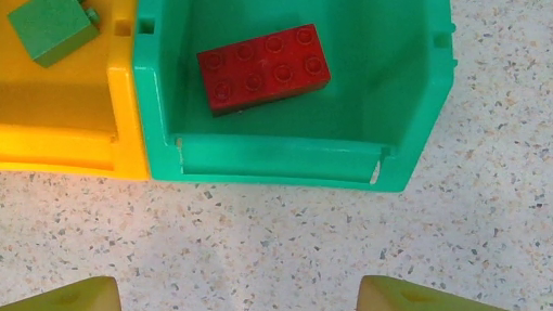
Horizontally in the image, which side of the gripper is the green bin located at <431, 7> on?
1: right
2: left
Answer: 1: right
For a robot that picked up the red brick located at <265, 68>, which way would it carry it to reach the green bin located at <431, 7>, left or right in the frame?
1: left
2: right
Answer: 2: right
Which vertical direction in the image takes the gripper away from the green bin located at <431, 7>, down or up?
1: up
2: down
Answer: 2: down
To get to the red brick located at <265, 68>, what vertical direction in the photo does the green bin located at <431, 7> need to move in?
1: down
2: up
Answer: 1: down
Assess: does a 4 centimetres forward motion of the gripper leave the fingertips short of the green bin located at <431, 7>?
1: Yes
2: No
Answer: 1: Yes
